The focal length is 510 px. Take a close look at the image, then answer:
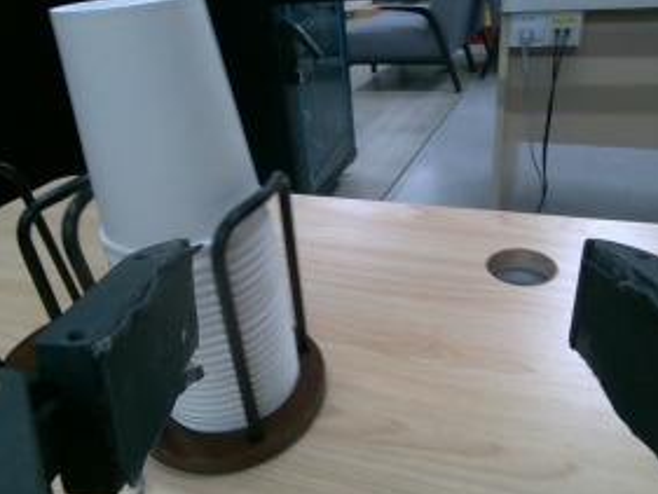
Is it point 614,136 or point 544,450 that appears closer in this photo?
point 544,450

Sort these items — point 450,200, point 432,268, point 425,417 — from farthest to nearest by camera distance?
point 450,200, point 432,268, point 425,417

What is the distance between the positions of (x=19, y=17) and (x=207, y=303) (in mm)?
1372

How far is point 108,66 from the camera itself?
0.579 ft

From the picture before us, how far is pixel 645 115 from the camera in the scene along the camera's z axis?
4.188 ft

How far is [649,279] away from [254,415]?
199 millimetres

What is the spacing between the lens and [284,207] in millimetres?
246

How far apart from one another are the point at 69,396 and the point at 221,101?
15.3 centimetres

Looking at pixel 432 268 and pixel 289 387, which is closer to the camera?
pixel 289 387

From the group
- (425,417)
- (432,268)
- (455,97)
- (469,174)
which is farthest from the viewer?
(455,97)

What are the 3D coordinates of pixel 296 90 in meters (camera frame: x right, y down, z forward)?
(-0.101, -0.488, 1.577)

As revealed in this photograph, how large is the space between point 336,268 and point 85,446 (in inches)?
12.88

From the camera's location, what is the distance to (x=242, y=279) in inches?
8.66

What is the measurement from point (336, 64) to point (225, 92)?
183.4 cm

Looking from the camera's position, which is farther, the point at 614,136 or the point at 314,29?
the point at 314,29

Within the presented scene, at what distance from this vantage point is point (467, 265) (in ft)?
1.234

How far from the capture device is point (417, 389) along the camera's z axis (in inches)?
11.02

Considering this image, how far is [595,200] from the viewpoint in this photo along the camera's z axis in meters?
1.789

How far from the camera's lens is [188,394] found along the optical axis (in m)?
0.243

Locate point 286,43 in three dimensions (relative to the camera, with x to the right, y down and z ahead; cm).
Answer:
(-12.2, -59.3, 147.3)

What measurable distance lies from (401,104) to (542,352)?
2.920m

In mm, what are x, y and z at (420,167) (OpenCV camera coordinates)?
(395, -344, 2182)

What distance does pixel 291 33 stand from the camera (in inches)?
58.54
